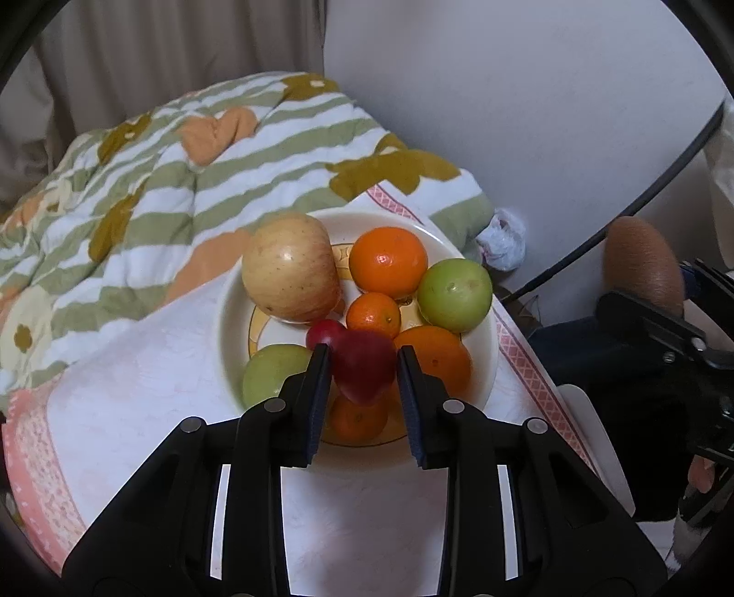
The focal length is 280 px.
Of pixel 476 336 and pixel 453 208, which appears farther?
pixel 453 208

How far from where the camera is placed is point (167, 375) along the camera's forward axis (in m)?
0.175

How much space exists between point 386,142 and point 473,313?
49.0cm

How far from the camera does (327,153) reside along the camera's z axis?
581mm

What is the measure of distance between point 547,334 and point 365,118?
66.8cm

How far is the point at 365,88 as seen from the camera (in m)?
0.837

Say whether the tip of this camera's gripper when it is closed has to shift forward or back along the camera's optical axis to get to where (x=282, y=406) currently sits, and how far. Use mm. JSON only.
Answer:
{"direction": "back", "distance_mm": 56}

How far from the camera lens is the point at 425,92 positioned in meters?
0.654

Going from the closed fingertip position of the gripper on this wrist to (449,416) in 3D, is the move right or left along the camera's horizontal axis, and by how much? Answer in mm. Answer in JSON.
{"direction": "right", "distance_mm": 24}

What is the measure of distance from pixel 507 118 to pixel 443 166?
0.261m

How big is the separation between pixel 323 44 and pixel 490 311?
1.216 metres

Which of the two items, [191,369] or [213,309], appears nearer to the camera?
[191,369]

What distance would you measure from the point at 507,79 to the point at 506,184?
26.7 centimetres

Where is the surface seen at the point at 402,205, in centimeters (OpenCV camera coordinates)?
(3.8, -7.9, 28.7)

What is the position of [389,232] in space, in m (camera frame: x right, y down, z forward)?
(0.017, -0.035, 0.203)

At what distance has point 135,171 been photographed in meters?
0.496

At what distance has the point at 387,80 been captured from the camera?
73.4cm

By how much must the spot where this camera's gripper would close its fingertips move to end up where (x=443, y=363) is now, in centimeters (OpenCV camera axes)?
(4.6, 1.3, 2.4)

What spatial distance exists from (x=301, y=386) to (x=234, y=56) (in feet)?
4.285

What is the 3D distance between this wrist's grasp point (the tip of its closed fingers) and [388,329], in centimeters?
4.9

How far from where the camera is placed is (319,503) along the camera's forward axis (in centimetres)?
14.9

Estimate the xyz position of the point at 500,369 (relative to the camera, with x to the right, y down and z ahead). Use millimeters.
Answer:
(113, 74, 209)

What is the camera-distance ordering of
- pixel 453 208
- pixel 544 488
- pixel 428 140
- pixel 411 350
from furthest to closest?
pixel 428 140, pixel 453 208, pixel 411 350, pixel 544 488

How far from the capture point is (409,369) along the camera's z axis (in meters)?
0.097

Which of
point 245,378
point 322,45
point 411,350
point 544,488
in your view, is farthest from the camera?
point 322,45

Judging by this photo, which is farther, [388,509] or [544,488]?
[388,509]

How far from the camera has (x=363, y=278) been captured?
0.199 meters
